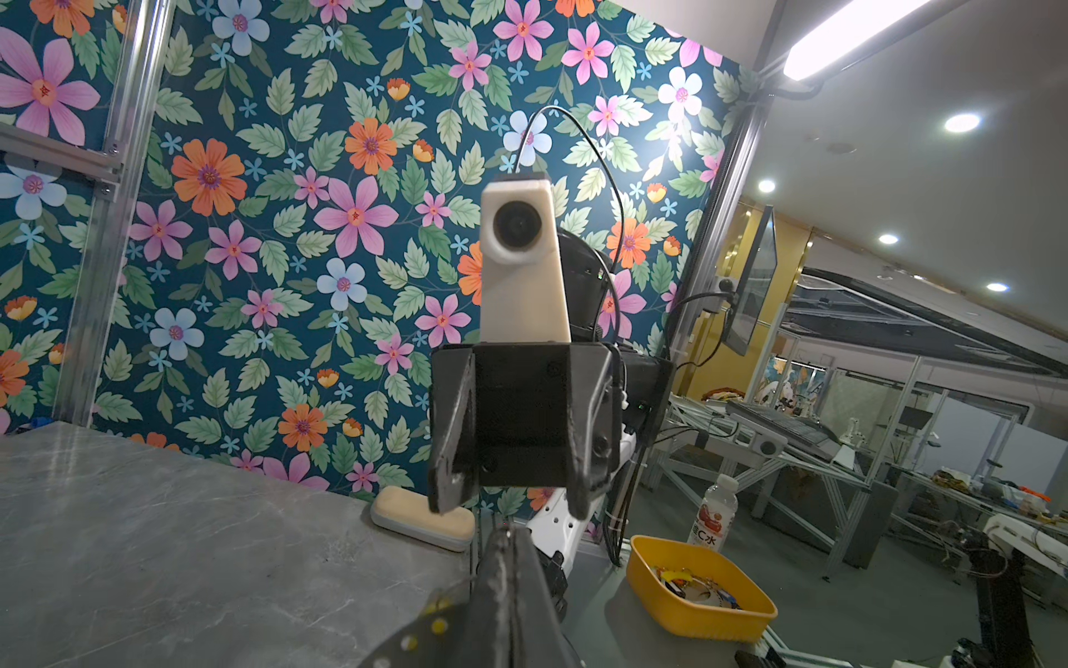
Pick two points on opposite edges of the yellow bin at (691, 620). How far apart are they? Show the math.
True span: about 25.4 cm
Opposite edges: (627, 579), (775, 606)
Apparent span = sqrt((775 - 627)^2 + (606 - 579)^2) = 150 px
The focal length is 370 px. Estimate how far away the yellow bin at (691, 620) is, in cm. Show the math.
Distance = focal length * true span / apparent span = 370 * 25.4 / 150 = 62.7 cm
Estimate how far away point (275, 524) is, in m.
0.556
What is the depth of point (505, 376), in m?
0.191
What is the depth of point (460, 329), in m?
0.719
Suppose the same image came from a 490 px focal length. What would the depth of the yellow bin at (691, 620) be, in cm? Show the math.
Distance = focal length * true span / apparent span = 490 * 25.4 / 150 = 83.0 cm
